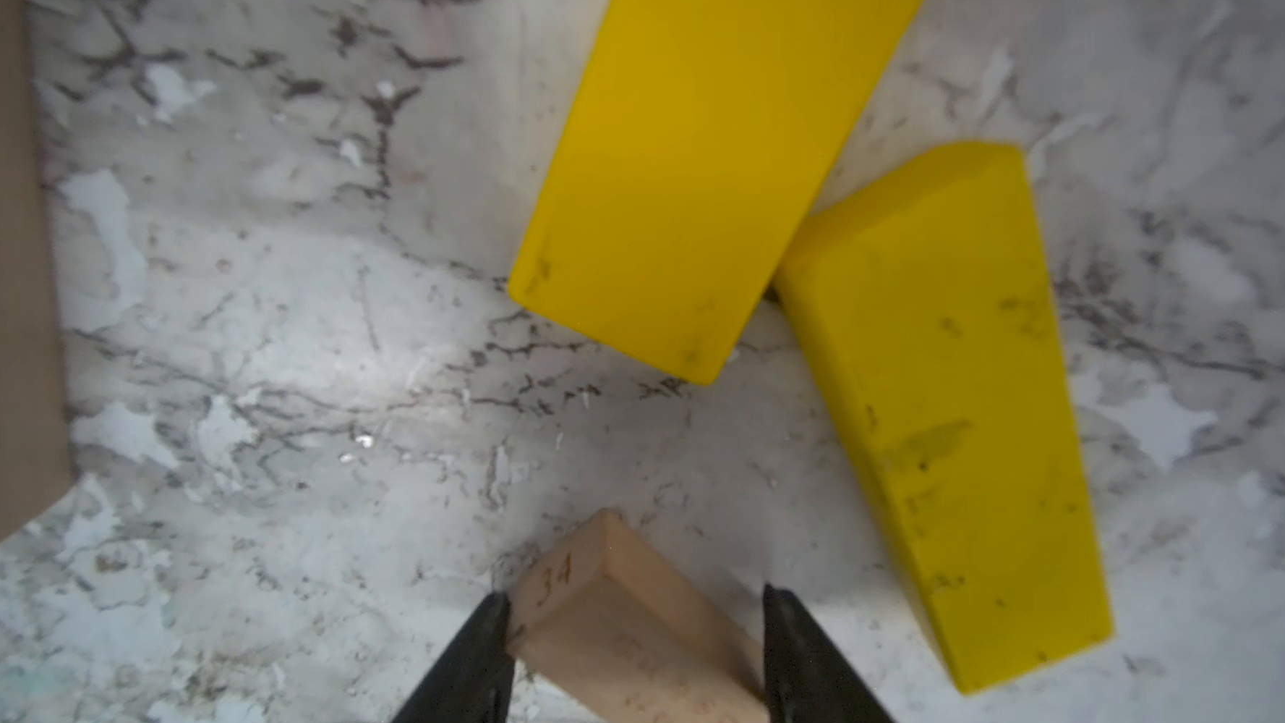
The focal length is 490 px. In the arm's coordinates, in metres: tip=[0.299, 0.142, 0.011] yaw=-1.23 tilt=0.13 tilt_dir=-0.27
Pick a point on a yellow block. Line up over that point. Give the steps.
Yellow block: at (677, 182)
Going straight down, the gripper lands at: (626, 602)
Error right in the image ≈ 0.004 m
Error up in the image ≈ 0.077 m
Image right, in the arm's axes = (cos(yaw), sin(yaw)) = (cos(-1.23), sin(-1.23)) = (0.334, -0.942)
Image up, in the arm's axes = (-sin(yaw), cos(yaw)) = (0.942, 0.334)
Move = error right × image right + error up × image up = 0.004 × (0.334, -0.942) + 0.077 × (0.942, 0.334) = (0.074, 0.022) m
New position = tip + move = (0.299, 0.142) + (0.074, 0.022) = (0.373, 0.164) m
Distance to move = √(0.074² + 0.022²) = 0.077 m
Lined up before moving (within 0.02 m)? 0.077 ≥ 0.02, so no
